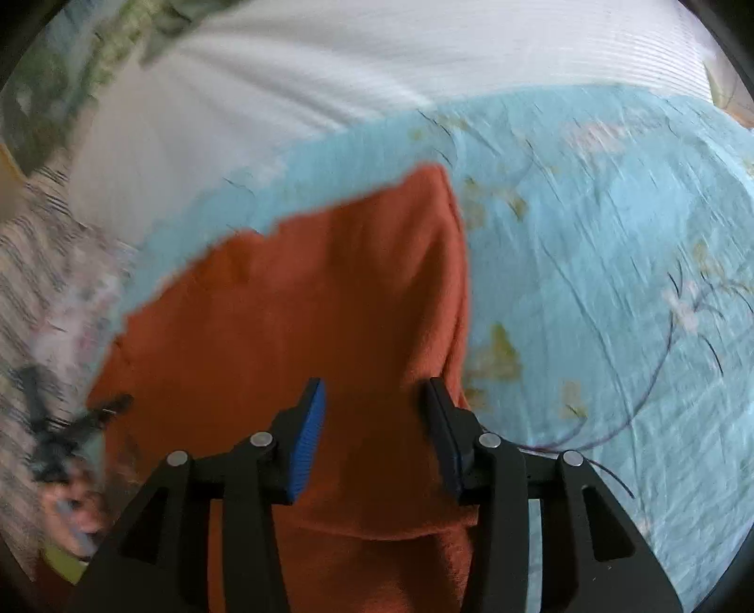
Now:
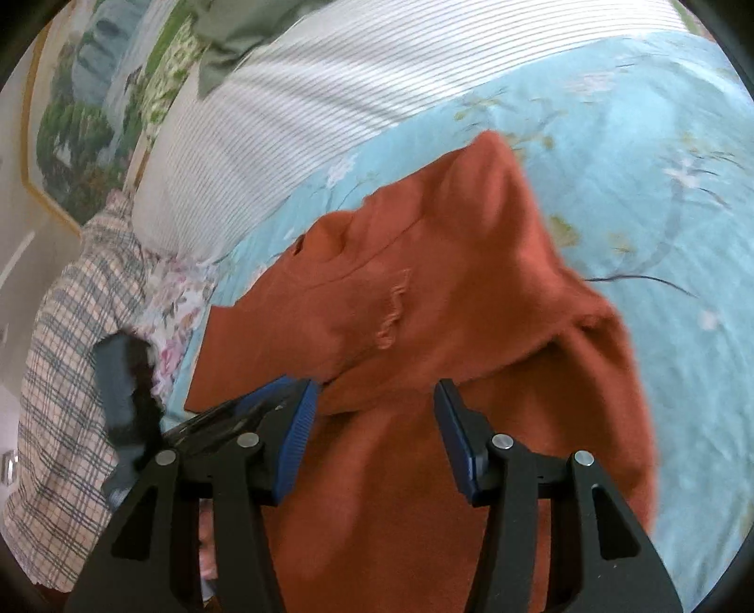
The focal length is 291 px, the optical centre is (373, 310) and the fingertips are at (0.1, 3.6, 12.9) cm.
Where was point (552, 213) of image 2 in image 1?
[496, 321]
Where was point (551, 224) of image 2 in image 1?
[488, 336]
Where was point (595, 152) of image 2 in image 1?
[582, 240]
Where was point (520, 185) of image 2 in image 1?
[450, 261]
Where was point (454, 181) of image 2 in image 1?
[368, 229]
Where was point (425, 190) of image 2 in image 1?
[340, 230]
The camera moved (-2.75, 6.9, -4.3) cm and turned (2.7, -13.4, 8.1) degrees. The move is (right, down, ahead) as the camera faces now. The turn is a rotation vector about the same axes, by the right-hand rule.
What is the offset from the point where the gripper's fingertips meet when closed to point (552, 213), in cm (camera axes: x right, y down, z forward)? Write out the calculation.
In image 1: (496, 321)
Lens distortion: too large to triangulate
Depth ≈ 16.8 cm
Right of the camera ≈ 12.6 cm
Down from the camera ≈ -6.8 cm
Offset = (right, down, depth) − fingertips = (12.6, -6.8, 16.8) − (0.1, 3.6, 12.9) = (12.5, -10.4, 3.9) cm
Between the fingers? no
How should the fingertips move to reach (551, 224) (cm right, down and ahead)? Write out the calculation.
In image 1: (488, 336)
Lens distortion: too large to triangulate
Depth ≈ 16.5 cm
Right of the camera ≈ 12.1 cm
Down from the camera ≈ -5.9 cm
Offset = (right, down, depth) − fingertips = (12.1, -5.9, 16.5) − (0.1, 3.6, 12.9) = (12.0, -9.5, 3.6) cm
Between the fingers? no
